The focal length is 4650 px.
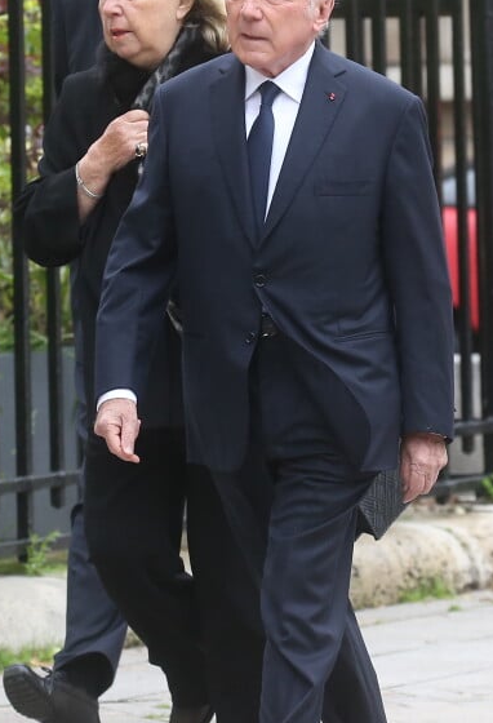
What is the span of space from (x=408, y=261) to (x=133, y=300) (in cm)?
56

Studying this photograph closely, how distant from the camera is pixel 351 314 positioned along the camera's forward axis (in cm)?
837

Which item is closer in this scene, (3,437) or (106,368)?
(106,368)

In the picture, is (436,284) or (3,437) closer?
(436,284)

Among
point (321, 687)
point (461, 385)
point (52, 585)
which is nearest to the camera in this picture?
point (321, 687)

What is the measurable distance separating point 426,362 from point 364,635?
4.61m

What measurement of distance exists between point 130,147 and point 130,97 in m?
0.39

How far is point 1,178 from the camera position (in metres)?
14.6

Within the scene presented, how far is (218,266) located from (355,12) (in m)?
6.05

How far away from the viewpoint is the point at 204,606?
915cm

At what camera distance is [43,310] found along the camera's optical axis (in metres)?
14.3

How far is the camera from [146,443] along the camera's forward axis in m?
9.16

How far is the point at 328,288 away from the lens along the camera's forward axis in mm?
8329

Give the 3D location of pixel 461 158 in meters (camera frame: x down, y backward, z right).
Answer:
(-0.65, -14.92, 0.69)

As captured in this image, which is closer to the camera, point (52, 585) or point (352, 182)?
point (352, 182)

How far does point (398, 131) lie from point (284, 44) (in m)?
0.26

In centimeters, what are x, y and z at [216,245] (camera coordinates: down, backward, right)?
(-21, -843, -5)

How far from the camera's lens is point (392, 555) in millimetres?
13914

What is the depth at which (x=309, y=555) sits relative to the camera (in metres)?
8.25

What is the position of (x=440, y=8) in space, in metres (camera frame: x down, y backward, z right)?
(-1.14, -15.01, 0.63)

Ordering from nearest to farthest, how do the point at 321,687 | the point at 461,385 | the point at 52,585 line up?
the point at 321,687
the point at 52,585
the point at 461,385

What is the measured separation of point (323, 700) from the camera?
8.58 metres

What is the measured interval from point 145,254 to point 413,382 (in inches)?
22.7
